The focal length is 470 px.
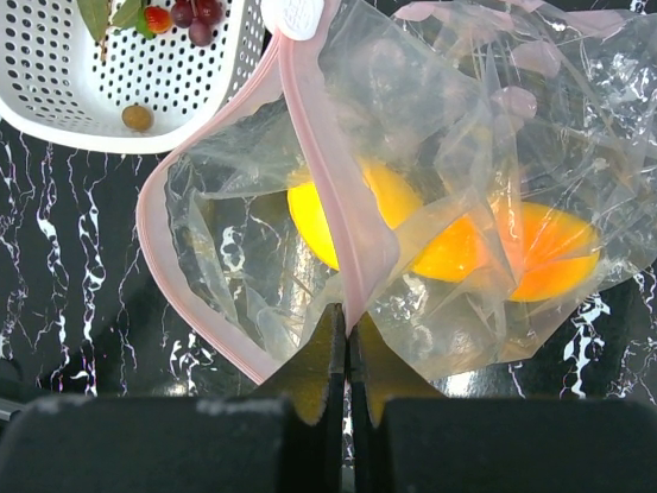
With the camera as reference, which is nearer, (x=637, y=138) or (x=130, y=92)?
(x=637, y=138)

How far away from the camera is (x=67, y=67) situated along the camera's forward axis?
18.17 inches

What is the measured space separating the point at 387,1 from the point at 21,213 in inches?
16.95

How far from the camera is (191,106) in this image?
1.423ft

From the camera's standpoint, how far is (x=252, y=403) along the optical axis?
35 millimetres

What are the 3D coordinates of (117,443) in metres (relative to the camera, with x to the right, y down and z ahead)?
(-0.015, 0.014, 0.033)

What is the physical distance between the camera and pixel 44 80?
0.444 meters

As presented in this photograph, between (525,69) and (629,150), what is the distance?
91mm

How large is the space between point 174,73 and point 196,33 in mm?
47

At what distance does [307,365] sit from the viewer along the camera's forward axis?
9.6 centimetres

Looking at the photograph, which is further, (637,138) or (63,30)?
(63,30)

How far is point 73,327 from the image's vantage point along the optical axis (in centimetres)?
49.9

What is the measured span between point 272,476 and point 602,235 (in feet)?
1.111

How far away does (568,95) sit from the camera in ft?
1.006

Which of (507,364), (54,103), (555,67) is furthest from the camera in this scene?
(54,103)

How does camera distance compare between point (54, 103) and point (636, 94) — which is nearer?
point (636, 94)

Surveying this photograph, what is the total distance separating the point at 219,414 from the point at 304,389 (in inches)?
2.00

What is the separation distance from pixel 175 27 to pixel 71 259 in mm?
255

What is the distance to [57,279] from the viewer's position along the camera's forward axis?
50.1 centimetres

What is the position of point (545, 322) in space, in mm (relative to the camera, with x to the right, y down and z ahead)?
(166, 58, 346)

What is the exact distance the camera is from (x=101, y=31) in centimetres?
45.9

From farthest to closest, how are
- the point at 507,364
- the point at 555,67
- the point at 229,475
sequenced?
the point at 507,364 > the point at 555,67 > the point at 229,475

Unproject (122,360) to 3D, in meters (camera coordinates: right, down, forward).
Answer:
(-0.209, 0.117, 0.482)
